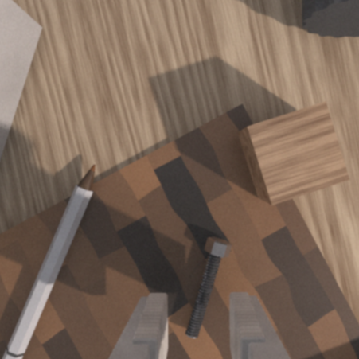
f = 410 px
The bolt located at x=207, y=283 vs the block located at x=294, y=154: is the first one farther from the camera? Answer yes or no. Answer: Yes
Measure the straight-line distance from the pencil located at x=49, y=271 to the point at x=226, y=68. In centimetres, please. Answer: Approximately 11.4 centimetres.
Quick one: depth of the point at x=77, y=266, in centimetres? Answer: Close to 17.7 centimetres.
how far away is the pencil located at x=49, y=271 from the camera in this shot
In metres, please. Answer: Roughly 0.171 metres from the viewpoint.
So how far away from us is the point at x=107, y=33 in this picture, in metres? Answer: Maybe 0.175 metres.
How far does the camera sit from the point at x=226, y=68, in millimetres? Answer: 174 millimetres.
